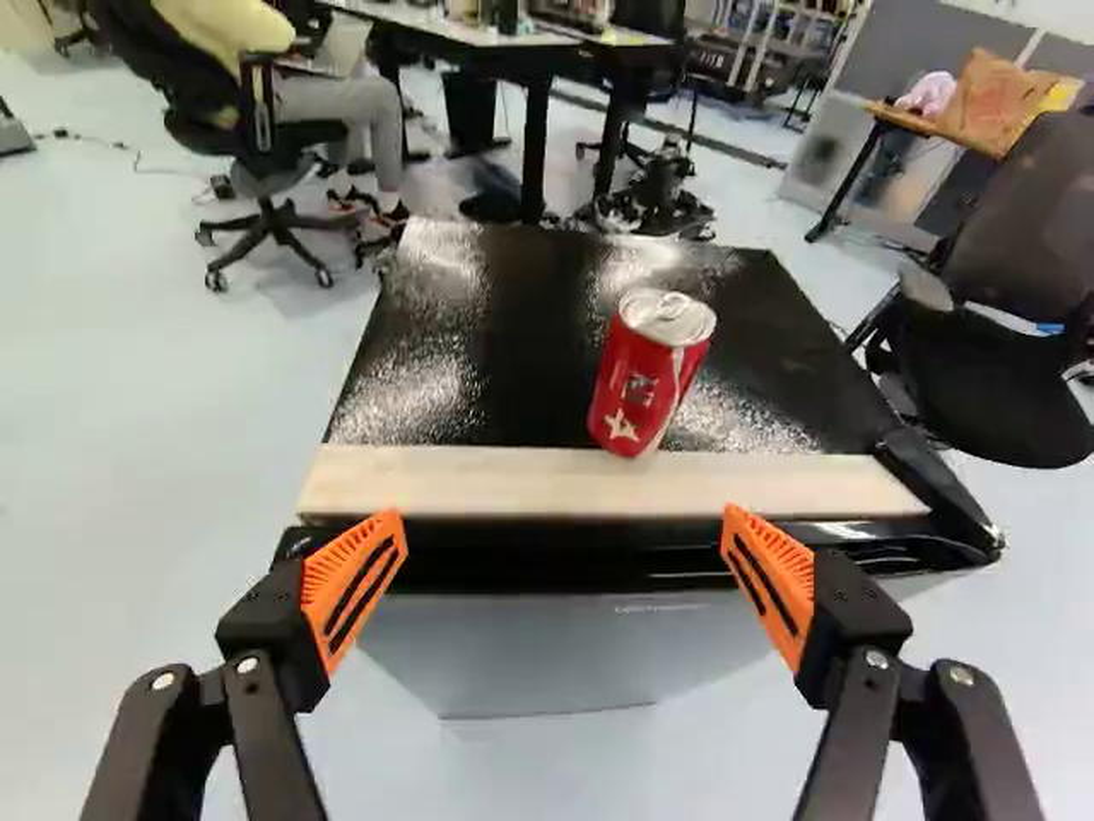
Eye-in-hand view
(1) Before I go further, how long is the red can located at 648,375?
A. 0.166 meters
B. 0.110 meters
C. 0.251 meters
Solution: B
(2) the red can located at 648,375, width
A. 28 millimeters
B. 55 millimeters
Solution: B
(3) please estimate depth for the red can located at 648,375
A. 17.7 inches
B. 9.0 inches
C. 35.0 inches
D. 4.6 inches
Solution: B
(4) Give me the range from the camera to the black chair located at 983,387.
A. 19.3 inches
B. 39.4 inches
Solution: B
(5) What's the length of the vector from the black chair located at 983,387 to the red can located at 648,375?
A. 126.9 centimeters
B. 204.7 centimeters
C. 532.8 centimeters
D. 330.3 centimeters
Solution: A
